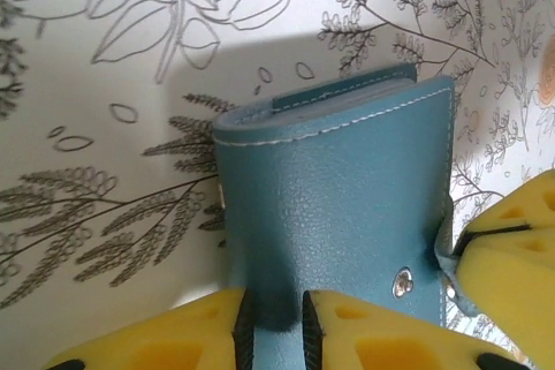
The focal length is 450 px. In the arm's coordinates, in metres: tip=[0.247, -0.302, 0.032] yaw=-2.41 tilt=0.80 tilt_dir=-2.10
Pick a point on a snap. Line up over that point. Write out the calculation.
Snap: pixel (402, 284)
Going straight down, the gripper lands at: (280, 309)
Gap right in the picture ≈ 0.035 m
Gap up in the picture ≈ -0.006 m (measured parallel to the ground, though from here the point appears above the landing spot)
Picture right, in the arm's axes = (cos(yaw), sin(yaw)) = (cos(-2.41), sin(-2.41)) = (-0.744, -0.668)
Picture up, in the arm's axes = (-sin(yaw), cos(yaw)) = (0.668, -0.744)
Move = gap right * picture right + gap up * picture up = 0.035 * (-0.744, -0.668) + (-0.006) * (0.668, -0.744) = (-0.030, -0.019) m
Goal = tip + move = (0.247, -0.302) + (-0.030, -0.019) = (0.217, -0.321) m
Distance to move = sqrt((-0.030)^2 + (-0.019)^2) = 0.036 m
Lined up before moving (within 0.02 m)? 0.036 >= 0.02, so no
